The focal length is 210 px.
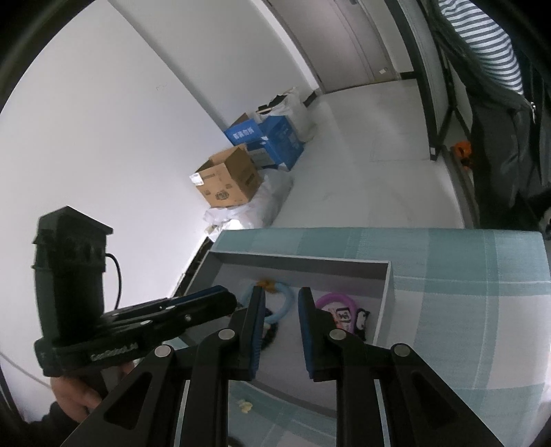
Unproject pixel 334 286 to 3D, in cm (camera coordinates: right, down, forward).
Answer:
(4.3, 4.0, 16.7)

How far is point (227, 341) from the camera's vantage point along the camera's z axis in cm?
7.2

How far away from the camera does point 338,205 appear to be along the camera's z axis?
0.849 meters

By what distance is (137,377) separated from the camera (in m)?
0.047

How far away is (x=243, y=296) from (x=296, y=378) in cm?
11.2

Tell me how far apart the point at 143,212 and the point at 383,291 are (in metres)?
0.995

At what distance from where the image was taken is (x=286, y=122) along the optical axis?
3.657 ft

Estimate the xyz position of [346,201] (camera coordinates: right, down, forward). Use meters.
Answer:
(0.267, -0.151, 0.841)

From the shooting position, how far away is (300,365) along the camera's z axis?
15.6 centimetres

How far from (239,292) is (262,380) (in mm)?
107

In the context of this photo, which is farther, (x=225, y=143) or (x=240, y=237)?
(x=225, y=143)

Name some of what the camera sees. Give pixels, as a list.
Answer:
- blue bracelet (288, 303)

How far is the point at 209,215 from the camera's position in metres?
1.036

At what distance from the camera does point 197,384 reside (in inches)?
1.91

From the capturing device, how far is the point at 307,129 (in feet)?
4.241

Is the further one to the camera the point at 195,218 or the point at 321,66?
the point at 321,66

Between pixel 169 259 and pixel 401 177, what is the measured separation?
113.0cm

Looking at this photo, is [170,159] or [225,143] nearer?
[170,159]
